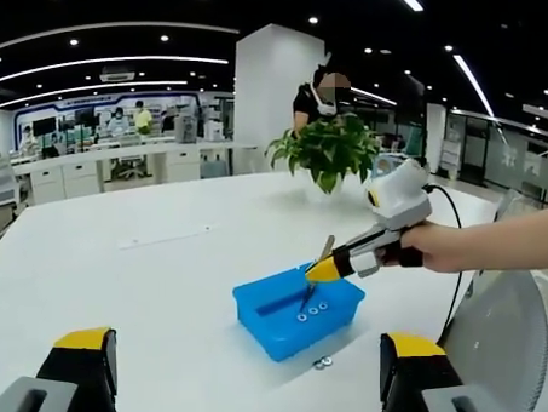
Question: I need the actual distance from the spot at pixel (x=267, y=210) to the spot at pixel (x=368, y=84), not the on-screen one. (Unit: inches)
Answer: Approximately 198.0 inches

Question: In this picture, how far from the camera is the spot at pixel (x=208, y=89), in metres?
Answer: Approximately 5.310 metres

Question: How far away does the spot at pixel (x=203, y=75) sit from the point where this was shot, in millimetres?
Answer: Approximately 5101 millimetres

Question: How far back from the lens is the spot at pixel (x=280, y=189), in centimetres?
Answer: Approximately 110.0 centimetres

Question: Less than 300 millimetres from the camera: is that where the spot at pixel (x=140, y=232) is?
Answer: Nope

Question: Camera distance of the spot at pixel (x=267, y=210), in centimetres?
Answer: Approximately 84.4 centimetres

